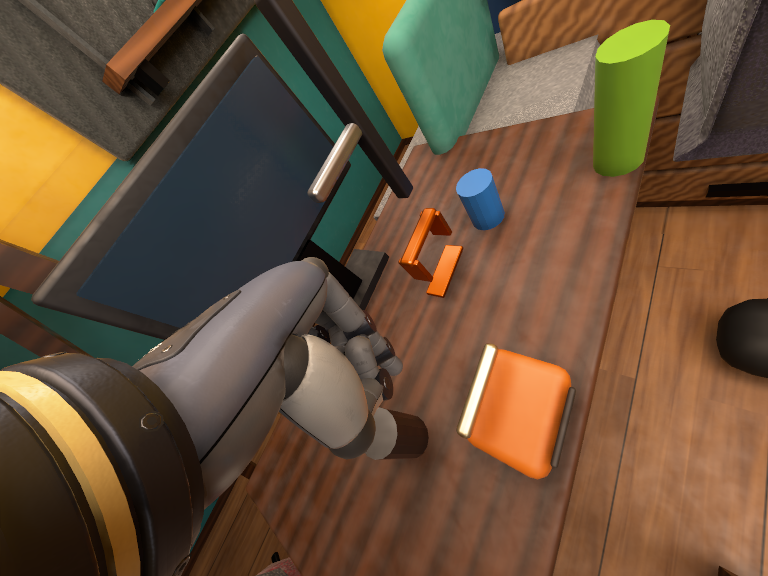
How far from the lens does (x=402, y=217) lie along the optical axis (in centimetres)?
79.2

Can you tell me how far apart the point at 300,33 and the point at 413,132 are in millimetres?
2142

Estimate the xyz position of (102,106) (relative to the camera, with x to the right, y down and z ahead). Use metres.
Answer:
(-1.031, -0.665, 1.006)

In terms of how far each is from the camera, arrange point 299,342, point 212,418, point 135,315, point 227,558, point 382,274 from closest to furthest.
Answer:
point 212,418 → point 299,342 → point 135,315 → point 382,274 → point 227,558

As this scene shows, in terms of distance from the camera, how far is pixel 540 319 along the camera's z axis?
0.476 metres

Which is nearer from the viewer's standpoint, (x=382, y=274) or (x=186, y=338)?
(x=186, y=338)

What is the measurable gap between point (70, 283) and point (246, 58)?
0.426 m

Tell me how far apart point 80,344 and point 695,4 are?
7.170 ft

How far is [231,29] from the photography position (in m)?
1.262

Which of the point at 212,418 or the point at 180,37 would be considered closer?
the point at 212,418

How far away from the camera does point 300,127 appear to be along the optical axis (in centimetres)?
52.1

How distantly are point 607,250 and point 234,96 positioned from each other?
2.168 ft

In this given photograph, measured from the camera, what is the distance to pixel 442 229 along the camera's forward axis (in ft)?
1.846

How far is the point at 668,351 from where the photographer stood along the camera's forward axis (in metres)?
0.928

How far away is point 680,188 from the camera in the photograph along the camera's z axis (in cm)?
100.7

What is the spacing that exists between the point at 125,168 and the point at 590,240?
1623 millimetres

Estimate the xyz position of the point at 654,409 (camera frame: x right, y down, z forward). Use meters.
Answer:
(0.872, 0.392, 0.886)

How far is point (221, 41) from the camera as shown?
48.84 inches

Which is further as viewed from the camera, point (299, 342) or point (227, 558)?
point (227, 558)

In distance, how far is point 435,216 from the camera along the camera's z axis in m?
0.530

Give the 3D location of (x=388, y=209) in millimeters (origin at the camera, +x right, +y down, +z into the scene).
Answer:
(14, -241, 844)

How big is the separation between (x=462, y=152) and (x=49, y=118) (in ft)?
4.706

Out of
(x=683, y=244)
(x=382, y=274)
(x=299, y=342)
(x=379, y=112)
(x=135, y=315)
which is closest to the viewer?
(x=299, y=342)
